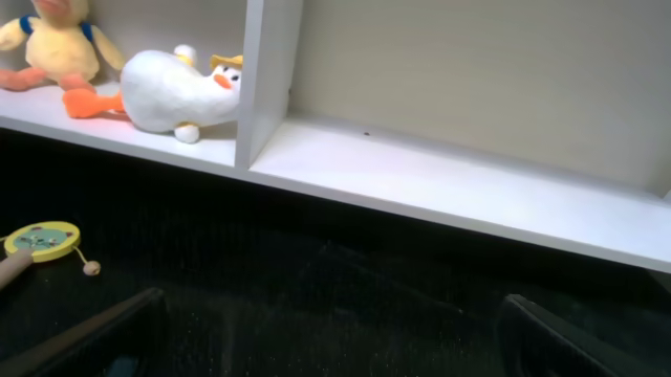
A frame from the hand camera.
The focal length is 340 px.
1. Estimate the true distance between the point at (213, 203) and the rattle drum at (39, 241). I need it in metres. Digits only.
0.168
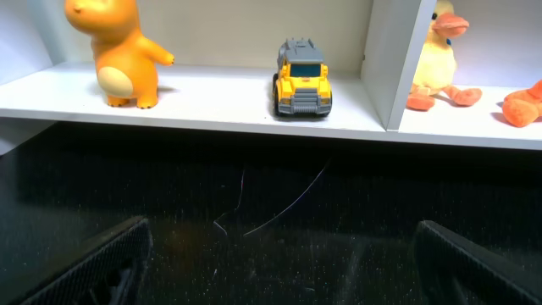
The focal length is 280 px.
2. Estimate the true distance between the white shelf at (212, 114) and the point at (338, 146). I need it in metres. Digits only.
0.219
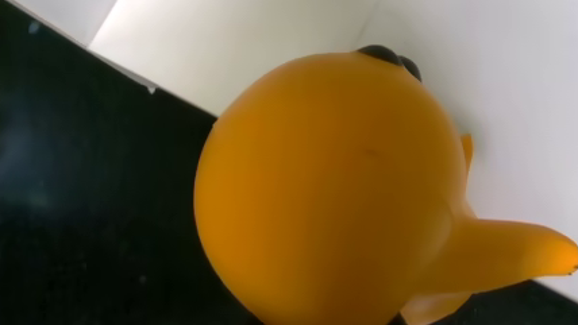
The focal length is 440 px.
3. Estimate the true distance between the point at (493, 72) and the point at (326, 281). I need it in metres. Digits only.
0.166
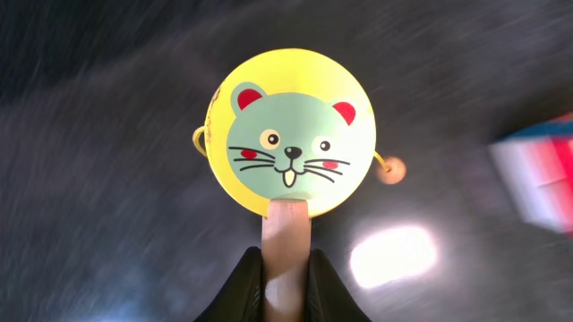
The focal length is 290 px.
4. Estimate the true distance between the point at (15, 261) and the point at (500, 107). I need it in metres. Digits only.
0.317
